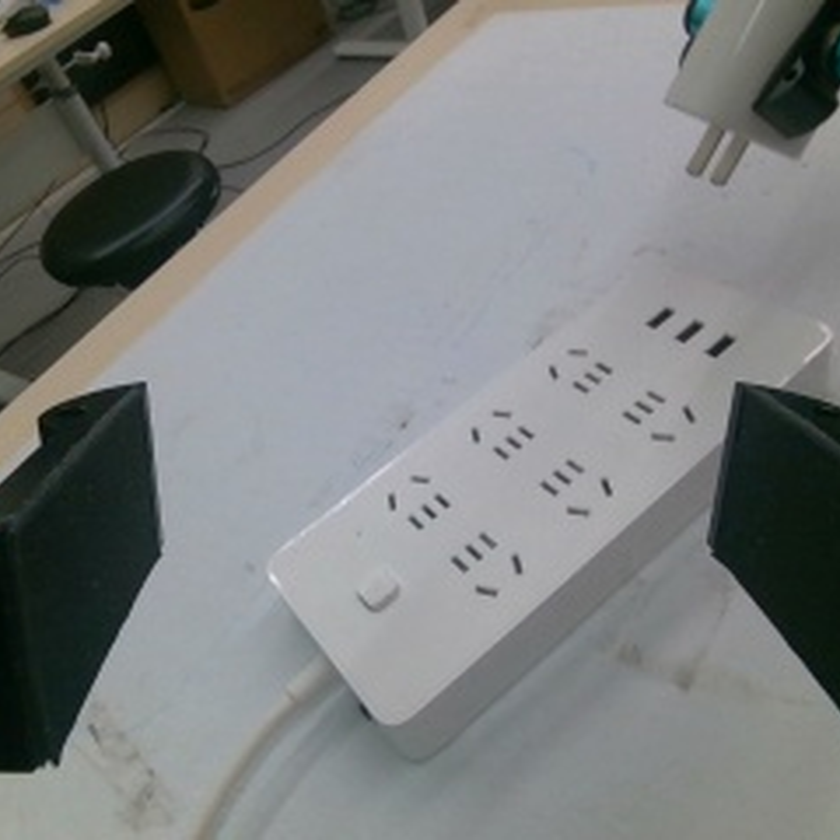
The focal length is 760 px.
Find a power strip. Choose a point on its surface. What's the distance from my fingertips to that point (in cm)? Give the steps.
Where the fingertips would meet: pixel (432, 470), depth ≈ 11.4 cm
Power strip: pixel (467, 554), depth ≈ 26.0 cm
Forward = object depth - fingertip depth = 26.0 - 11.4 = 14.6 cm
Right of the fingertips ≈ 2.4 cm
Down from the fingertips ≈ 3.8 cm
Total distance = √(forward² + right² + down²) = √(14.6² + 2.4² + 3.8²) = 15.3 cm
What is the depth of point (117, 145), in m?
2.619
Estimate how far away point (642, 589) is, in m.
0.263
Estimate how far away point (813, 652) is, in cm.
8.5
